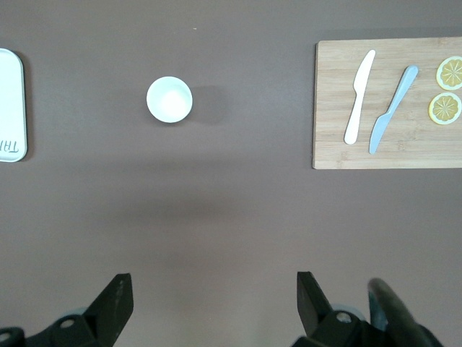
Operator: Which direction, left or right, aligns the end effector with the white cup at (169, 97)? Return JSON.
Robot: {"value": "left"}
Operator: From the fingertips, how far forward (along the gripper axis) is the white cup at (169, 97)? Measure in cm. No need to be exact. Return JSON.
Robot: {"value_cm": 37}
